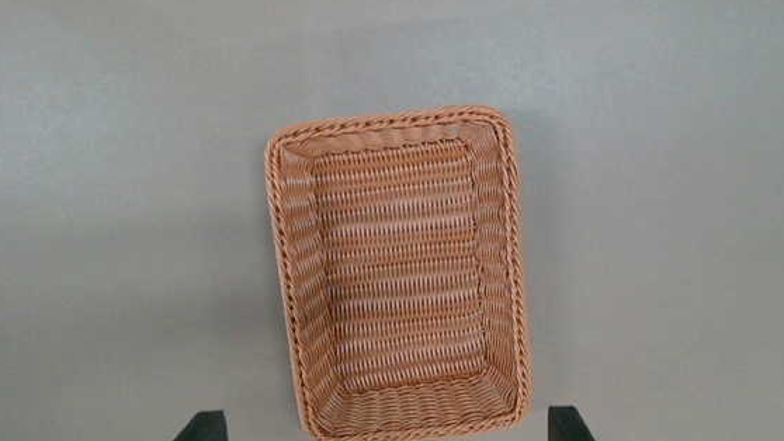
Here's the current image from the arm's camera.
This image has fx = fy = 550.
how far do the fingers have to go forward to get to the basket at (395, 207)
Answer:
438 mm.
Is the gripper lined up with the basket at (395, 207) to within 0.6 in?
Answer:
No.
